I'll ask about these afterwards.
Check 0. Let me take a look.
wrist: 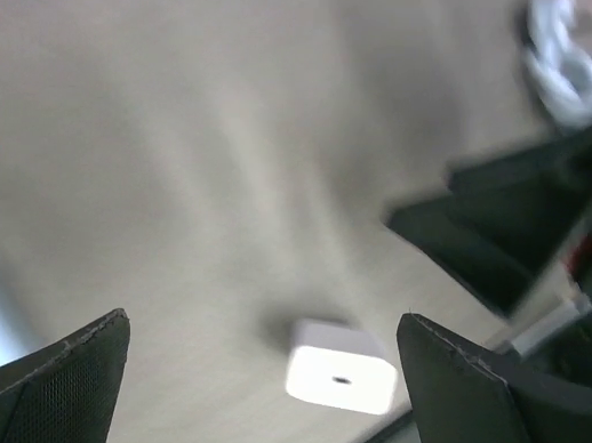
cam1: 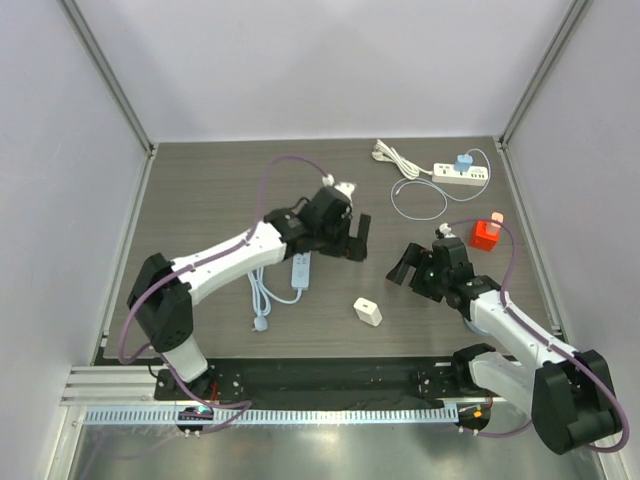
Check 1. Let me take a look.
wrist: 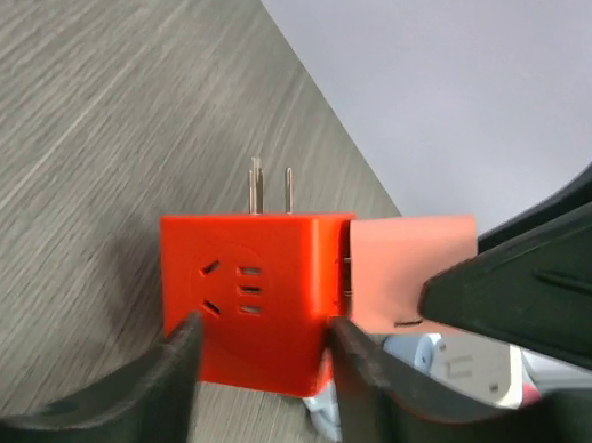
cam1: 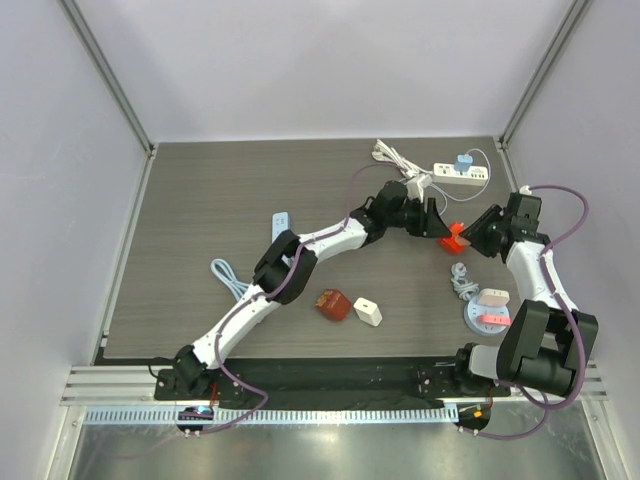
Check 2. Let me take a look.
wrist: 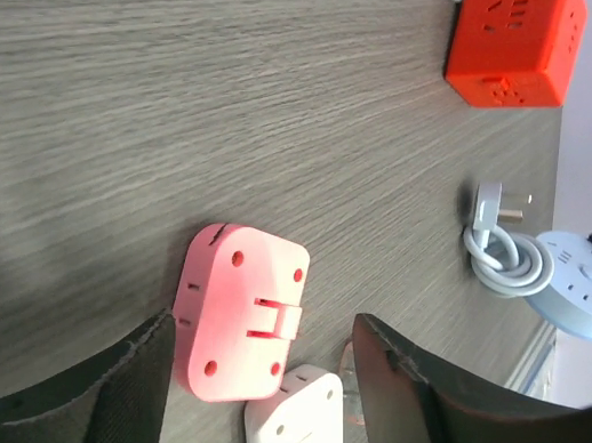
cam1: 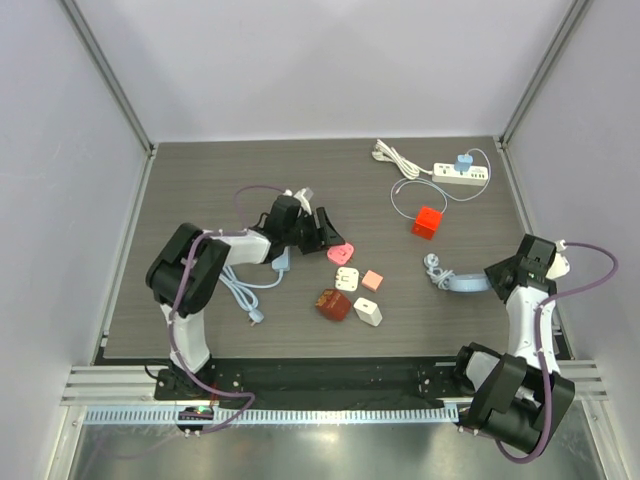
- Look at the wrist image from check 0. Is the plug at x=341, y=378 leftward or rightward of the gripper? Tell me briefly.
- To bring the tool in line with the plug at x=341, y=378, nudge it right.
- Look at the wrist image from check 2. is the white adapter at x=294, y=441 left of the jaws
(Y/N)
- N
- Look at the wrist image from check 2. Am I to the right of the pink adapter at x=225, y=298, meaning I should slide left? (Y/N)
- Y
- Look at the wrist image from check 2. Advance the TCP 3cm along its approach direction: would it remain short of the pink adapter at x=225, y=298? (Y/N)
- N
